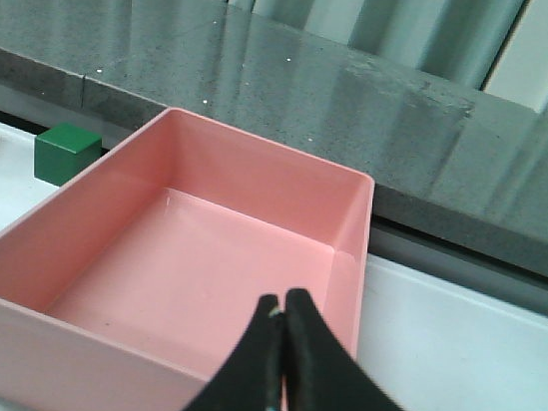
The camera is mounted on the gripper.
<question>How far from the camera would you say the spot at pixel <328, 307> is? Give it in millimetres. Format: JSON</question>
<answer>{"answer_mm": 447}</answer>
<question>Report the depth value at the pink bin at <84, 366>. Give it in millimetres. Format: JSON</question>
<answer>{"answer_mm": 287}</answer>
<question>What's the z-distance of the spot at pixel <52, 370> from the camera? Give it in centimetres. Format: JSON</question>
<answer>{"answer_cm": 29.7}</answer>
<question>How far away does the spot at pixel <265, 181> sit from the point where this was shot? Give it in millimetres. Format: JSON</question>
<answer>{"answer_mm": 543}</answer>
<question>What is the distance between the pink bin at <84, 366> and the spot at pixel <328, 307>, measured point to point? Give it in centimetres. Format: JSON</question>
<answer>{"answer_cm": 22.5}</answer>
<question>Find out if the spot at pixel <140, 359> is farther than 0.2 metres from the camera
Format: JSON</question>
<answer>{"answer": true}</answer>
